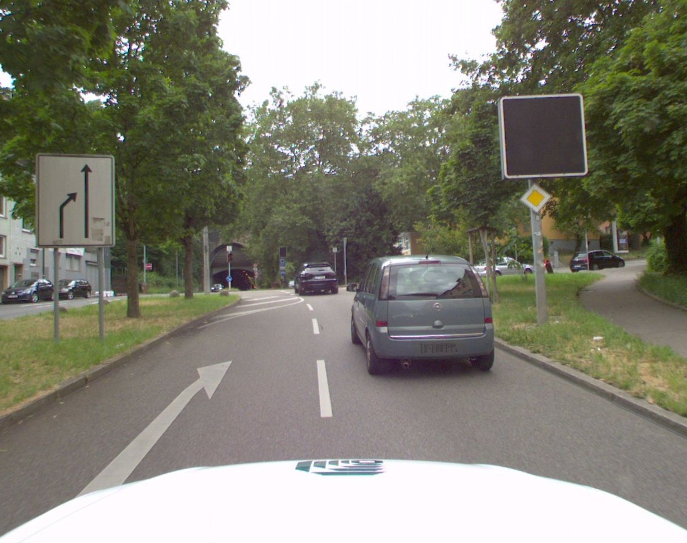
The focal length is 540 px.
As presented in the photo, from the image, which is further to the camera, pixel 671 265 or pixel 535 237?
pixel 535 237

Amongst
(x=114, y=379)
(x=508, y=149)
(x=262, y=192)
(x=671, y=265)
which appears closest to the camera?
(x=114, y=379)

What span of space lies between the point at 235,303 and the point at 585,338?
14945 mm

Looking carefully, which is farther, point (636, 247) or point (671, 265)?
point (636, 247)

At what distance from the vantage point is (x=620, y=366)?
6304 millimetres

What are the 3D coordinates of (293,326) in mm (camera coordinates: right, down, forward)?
(-1200, 1260, 12580)

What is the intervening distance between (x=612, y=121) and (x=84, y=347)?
10.5 meters

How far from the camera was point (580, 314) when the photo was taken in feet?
36.4

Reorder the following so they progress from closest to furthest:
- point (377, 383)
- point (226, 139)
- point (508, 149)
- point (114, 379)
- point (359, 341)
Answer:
point (377, 383), point (114, 379), point (359, 341), point (508, 149), point (226, 139)

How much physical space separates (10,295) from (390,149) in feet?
124

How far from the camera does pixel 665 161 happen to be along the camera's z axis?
10139 mm

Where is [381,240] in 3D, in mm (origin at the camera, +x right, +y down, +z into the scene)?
(3268, -2746, 47776)

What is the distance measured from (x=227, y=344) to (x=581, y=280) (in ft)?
57.5

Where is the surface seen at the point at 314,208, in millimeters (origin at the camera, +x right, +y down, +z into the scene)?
(-2813, -5829, 49893)

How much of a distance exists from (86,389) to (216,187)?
8.17 m

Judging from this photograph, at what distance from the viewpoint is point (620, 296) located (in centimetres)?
1603

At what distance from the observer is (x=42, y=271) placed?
132 feet

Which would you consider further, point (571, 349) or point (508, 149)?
point (508, 149)

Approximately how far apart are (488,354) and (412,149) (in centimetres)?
4151

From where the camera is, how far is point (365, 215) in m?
47.4

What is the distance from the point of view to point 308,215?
50502 mm

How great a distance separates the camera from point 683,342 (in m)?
8.37

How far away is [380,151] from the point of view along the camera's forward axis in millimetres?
54581
